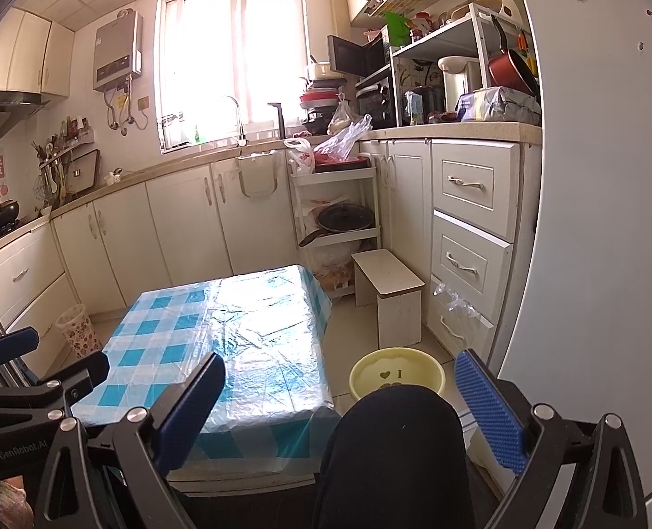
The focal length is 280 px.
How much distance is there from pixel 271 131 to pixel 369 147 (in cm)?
80.9

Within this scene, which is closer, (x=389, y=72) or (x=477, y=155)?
(x=477, y=155)

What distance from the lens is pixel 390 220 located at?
1174 mm

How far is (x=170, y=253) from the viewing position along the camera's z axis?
4.417 ft

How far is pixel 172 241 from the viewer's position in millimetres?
1327

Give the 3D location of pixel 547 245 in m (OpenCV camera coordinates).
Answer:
(0.296, -0.029, 0.295)

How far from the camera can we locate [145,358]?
45.7 cm

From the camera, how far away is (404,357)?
0.669m

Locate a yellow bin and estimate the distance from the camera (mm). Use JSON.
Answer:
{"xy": [397, 374], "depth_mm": 690}

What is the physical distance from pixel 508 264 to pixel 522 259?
0.040 meters

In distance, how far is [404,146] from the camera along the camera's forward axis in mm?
906

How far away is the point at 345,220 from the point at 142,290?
1.197m

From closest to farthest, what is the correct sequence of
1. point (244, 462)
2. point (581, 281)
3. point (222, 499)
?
point (581, 281)
point (244, 462)
point (222, 499)

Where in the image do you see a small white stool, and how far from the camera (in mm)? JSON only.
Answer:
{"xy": [388, 297], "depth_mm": 913}

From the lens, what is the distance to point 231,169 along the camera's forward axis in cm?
125.8

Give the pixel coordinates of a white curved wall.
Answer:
(617, 243)

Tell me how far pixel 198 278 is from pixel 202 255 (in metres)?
0.135

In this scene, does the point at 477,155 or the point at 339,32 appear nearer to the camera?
the point at 477,155

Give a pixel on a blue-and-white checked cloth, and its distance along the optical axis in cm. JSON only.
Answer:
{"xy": [155, 335], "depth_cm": 53.0}

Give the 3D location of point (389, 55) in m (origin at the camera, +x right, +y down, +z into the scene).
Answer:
(0.303, -1.062, 1.116)

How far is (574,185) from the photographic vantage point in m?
0.231
